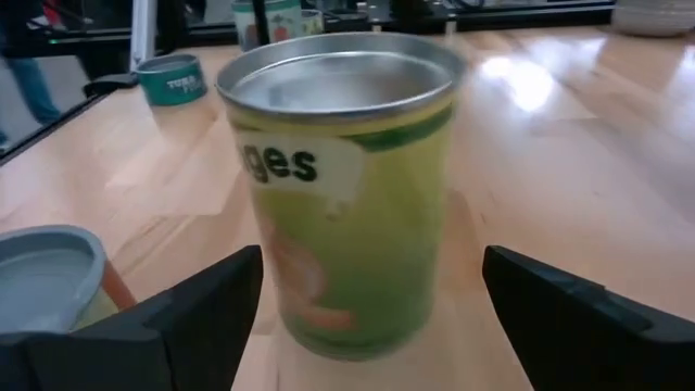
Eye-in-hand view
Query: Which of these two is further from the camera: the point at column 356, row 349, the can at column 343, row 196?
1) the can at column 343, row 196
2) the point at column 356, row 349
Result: 2) the point at column 356, row 349
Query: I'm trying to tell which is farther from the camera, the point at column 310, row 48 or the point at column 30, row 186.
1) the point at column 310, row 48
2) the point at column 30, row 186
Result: 2) the point at column 30, row 186
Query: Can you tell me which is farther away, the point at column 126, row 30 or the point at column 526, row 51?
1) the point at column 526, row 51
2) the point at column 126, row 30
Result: 2) the point at column 126, row 30
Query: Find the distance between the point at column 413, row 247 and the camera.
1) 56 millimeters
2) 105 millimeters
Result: 2) 105 millimeters
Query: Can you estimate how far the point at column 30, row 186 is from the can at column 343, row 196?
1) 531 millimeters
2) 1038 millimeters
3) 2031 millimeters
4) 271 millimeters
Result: 4) 271 millimeters
